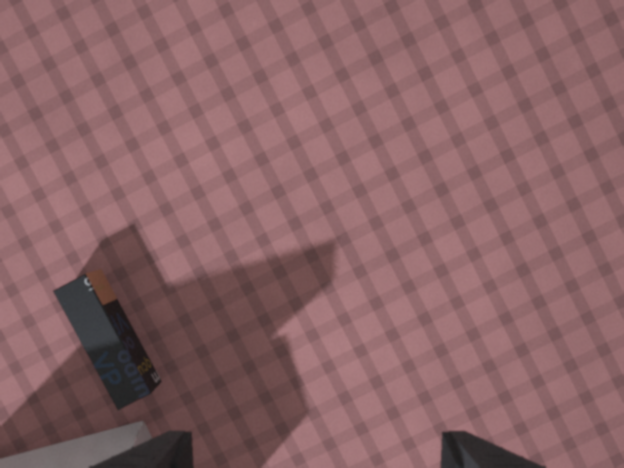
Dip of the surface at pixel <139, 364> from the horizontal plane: 89°
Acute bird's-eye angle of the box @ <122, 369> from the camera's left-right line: 63°
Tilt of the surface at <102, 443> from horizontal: 74°
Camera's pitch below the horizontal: 86°
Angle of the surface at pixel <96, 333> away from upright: 90°
